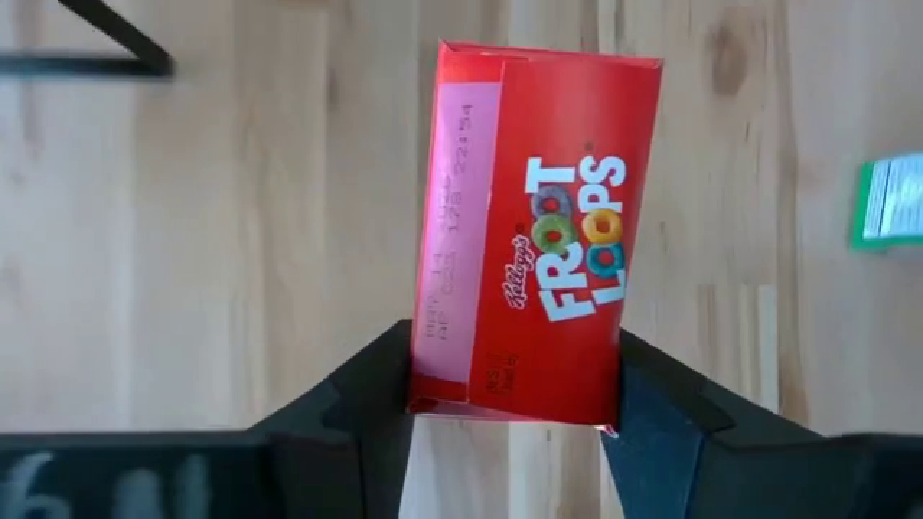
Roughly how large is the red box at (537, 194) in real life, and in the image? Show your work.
Actual size ~ 6.3 cm
Edges: (518, 419), (550, 53)
Apparent size = sqrt((550 - 518)**2 + (419 - 53)**2) = 367 px
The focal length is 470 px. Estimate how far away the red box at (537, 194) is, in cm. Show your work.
Distance = focal length * actual size / apparent size = 470 * 6.3 / 367 = 8.1 cm
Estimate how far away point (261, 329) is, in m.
0.222
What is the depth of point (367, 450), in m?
0.064
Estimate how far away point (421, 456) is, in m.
0.224
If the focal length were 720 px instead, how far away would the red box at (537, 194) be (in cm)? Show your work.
Distance = focal length * actual size / apparent size = 720 * 6.3 / 367 = 12.4 cm
